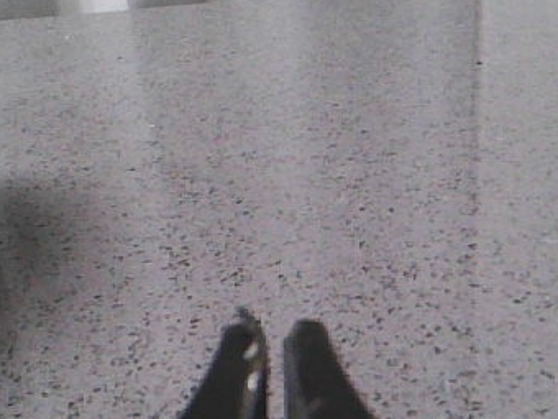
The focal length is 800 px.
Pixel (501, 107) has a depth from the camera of 41 centimeters.
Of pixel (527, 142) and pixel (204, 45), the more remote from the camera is pixel (204, 45).
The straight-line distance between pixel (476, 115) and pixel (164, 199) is 16 centimeters.
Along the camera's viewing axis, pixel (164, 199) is 35 centimeters out.
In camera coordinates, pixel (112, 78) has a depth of 50 centimeters.
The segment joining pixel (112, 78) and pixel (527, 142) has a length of 26 centimeters.
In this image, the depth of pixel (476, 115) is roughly 40 centimeters.
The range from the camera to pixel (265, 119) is 42 centimeters.
